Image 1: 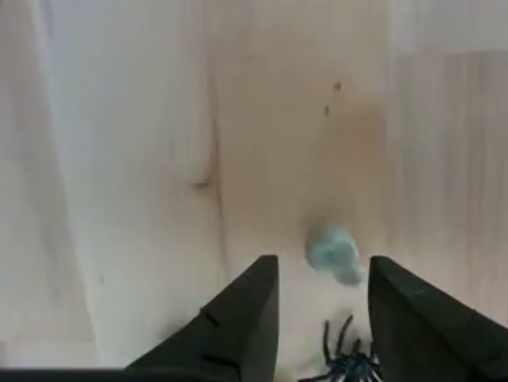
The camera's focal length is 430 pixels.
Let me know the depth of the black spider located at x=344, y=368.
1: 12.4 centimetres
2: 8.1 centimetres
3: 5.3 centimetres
1
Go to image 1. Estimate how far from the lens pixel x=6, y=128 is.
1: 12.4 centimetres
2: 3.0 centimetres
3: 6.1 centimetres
1
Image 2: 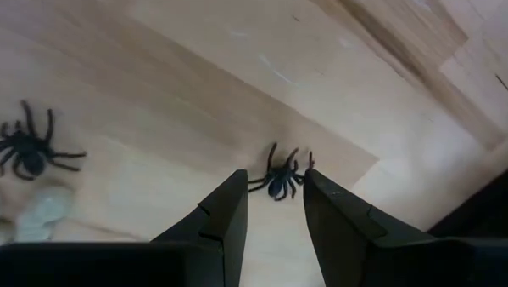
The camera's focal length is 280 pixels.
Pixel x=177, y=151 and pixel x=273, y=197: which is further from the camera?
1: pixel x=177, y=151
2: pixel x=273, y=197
2
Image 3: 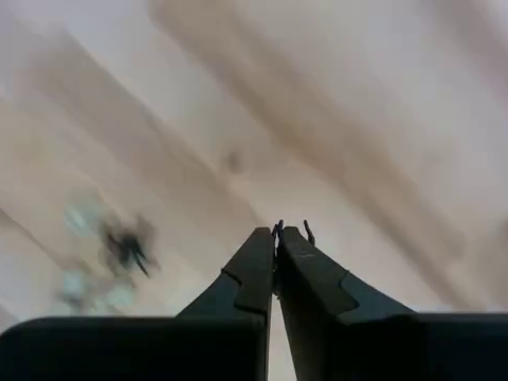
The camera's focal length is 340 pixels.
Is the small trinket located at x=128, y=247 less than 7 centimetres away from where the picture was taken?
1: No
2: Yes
1
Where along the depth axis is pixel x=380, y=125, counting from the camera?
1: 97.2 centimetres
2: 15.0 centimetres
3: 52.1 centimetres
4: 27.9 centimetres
2
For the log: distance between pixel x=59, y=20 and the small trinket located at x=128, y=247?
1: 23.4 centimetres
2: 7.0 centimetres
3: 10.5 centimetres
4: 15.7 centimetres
3
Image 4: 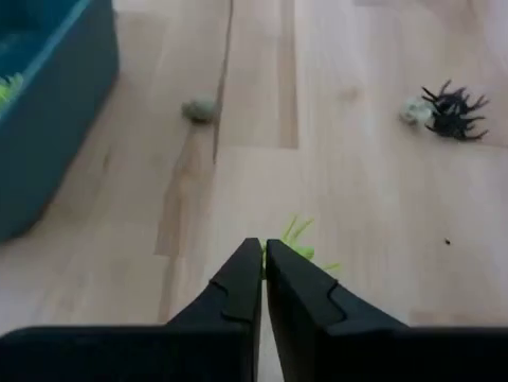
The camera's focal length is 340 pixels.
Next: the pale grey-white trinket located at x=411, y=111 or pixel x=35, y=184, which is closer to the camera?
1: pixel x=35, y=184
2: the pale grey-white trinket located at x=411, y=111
1
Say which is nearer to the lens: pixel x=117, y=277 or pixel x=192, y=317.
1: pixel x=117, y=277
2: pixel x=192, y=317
2
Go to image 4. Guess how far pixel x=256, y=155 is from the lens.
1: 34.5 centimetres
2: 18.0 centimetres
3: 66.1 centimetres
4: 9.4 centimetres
2
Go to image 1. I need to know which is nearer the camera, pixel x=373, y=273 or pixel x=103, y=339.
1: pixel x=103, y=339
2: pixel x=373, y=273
2
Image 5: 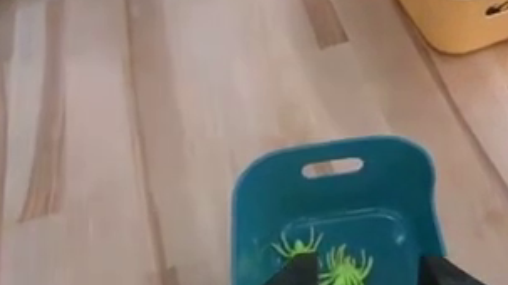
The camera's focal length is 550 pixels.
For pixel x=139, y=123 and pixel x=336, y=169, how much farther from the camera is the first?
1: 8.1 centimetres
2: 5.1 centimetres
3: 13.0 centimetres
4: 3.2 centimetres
1
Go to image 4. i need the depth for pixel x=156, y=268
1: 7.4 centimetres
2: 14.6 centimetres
2
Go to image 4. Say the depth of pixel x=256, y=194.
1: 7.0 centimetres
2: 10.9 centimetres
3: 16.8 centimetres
3
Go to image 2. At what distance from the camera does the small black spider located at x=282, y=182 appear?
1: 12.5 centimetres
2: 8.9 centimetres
1
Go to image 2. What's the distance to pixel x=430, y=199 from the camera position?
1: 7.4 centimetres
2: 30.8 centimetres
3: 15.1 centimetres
3
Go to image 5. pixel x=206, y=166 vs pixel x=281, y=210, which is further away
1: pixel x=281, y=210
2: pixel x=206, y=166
2
